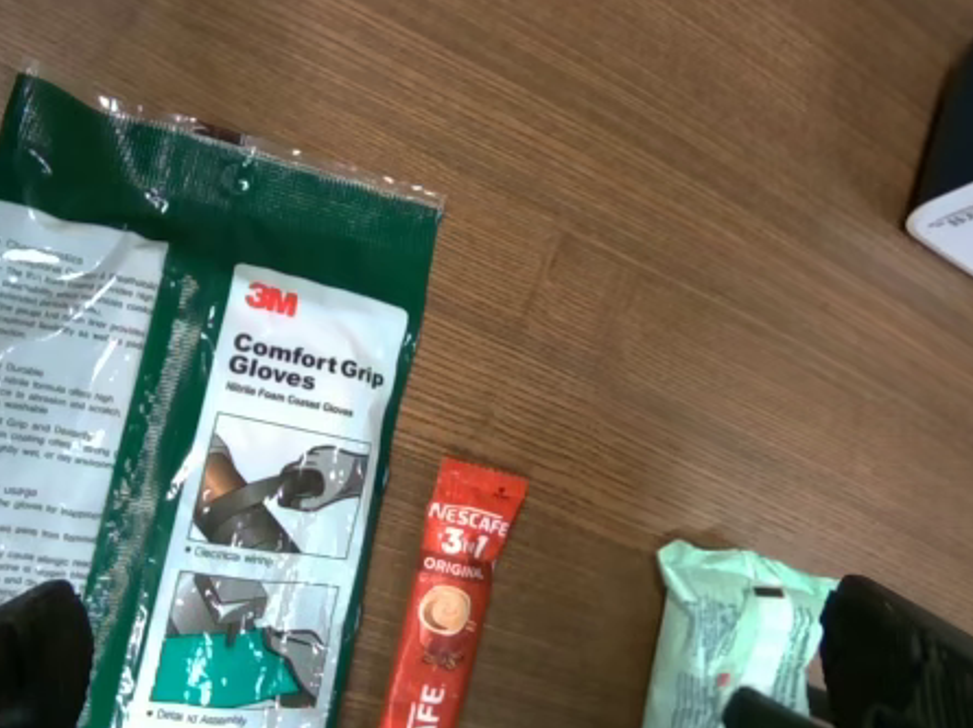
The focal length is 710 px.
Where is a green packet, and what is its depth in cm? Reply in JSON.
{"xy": [180, 326], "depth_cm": 21.2}
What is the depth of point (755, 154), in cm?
30.9
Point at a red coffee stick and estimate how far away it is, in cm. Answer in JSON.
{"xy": [482, 495], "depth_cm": 24.8}
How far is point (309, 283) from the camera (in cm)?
22.9
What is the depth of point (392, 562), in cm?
24.6
